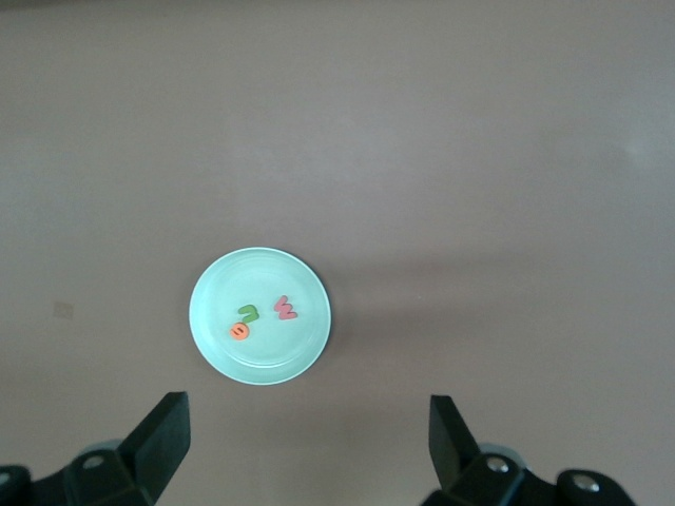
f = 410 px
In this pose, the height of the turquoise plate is 0.8 inches.
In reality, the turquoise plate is 7.8 inches wide.
